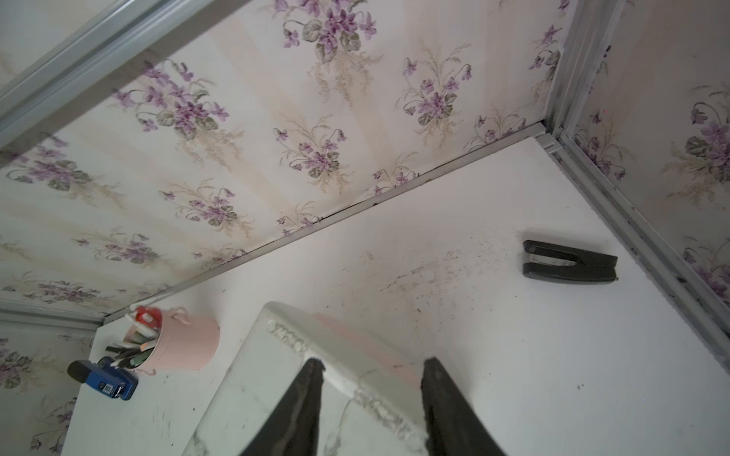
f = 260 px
(1) I need the approach-axis distance from the fingertips to the black stapler at (568, 265). (in centimetres) A rough figure will do.
Solution: 24
(2) How much lateral travel brings the tool tip in line with the black stapler at (568, 265) (centimetres)? A rough figure will do. Positive means left.
Solution: -28
